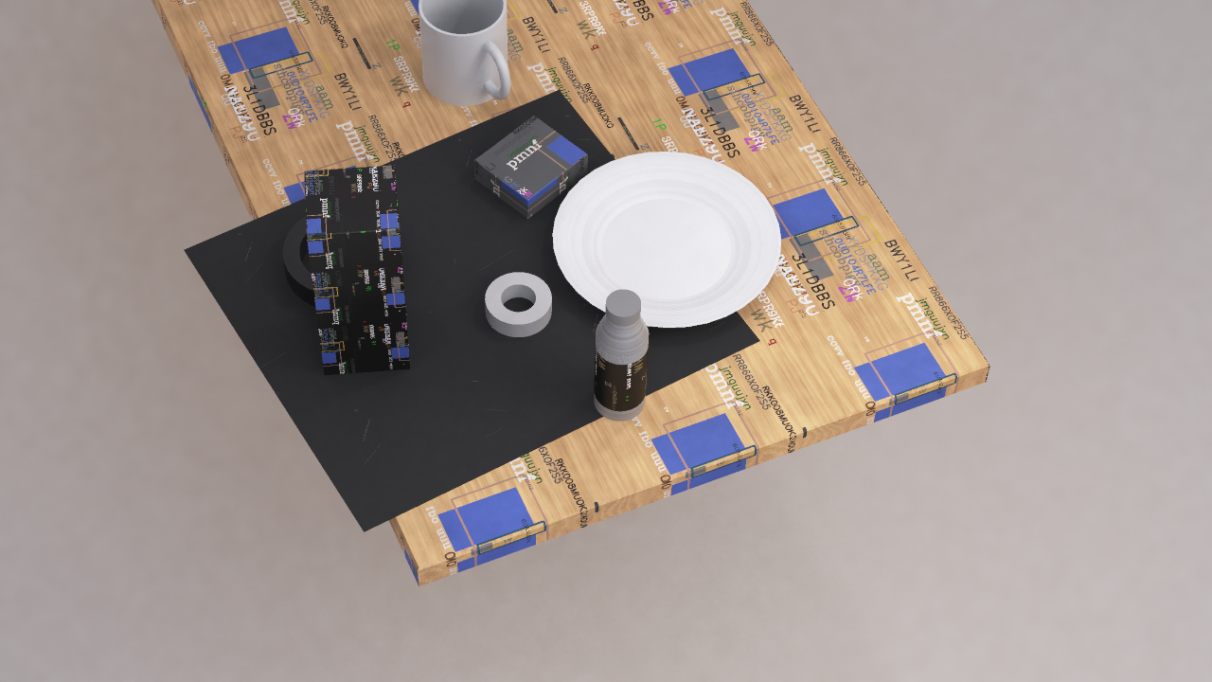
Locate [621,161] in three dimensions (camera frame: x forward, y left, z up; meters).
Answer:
(2.260, -0.015, 0.171)

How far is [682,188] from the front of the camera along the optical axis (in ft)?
7.402

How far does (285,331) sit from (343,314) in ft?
0.385

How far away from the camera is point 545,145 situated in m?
2.259

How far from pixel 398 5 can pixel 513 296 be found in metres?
0.398

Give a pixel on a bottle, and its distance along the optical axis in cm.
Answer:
(621,358), 202.7 cm

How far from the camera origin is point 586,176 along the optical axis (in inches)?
88.46

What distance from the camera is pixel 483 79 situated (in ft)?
7.558

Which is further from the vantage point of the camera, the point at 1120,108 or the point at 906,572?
the point at 1120,108

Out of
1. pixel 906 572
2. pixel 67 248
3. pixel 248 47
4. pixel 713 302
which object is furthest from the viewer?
pixel 67 248

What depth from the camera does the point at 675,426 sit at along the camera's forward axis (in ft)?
6.887

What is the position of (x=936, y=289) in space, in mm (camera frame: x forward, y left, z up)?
(2199, -307, 48)

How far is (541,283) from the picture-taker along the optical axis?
2169 millimetres

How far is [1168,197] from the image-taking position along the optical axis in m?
3.104

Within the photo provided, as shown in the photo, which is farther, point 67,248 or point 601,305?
point 67,248

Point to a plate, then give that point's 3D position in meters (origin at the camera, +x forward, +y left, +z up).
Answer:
[668,237], at (2.225, -0.058, 0.097)

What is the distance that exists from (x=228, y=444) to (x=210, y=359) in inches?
5.18

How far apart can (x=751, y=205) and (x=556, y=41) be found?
29.5 cm

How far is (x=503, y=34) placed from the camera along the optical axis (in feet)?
7.497
